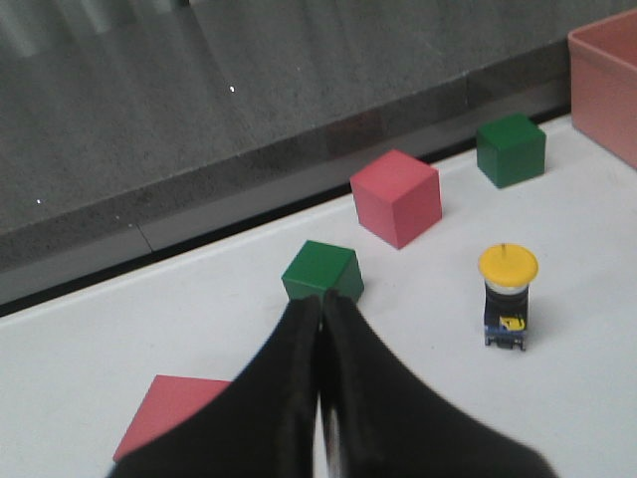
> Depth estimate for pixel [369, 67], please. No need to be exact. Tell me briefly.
I'd estimate 58 cm.
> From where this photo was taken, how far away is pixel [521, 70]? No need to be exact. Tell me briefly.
52 cm from the camera.
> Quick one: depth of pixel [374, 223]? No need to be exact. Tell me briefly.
Its depth is about 49 cm.
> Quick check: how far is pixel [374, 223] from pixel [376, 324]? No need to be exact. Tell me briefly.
Roughly 11 cm.
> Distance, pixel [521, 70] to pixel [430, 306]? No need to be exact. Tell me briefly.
About 28 cm, straight-line.
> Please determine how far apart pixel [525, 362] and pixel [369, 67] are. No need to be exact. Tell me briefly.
Straight line: 37 cm.
